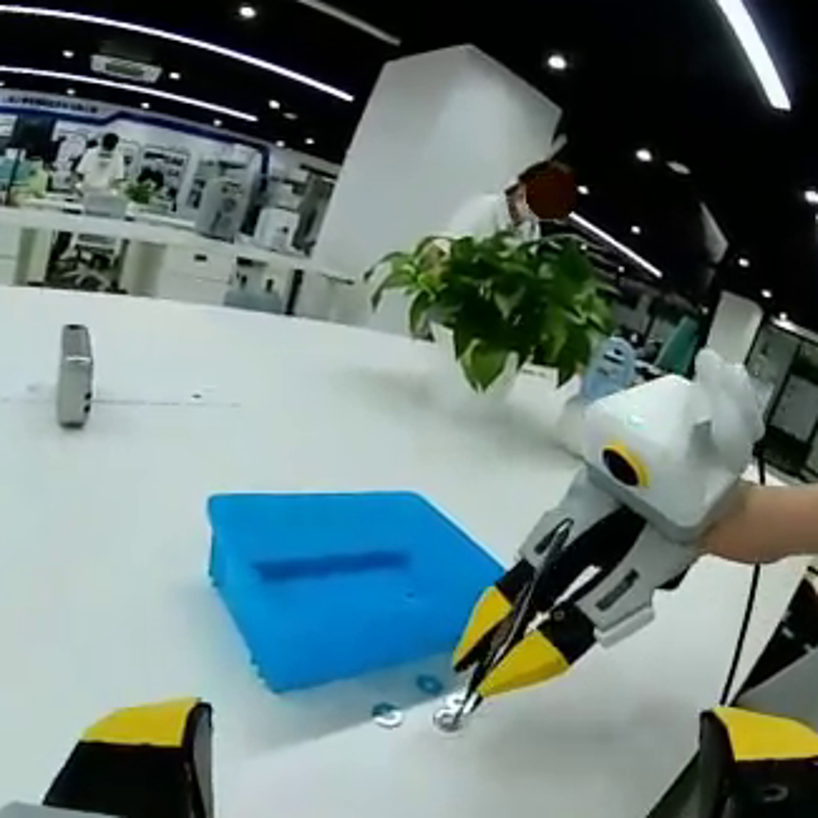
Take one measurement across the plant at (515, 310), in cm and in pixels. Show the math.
Physical size ≈ 32.0 cm
Opposite edges: (410, 315), (606, 307)
Size in the image = √((606 - 410)² + (315 - 307)²) = 196 px
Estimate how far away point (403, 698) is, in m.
0.272
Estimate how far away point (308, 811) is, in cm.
18.4
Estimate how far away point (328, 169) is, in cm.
491.3
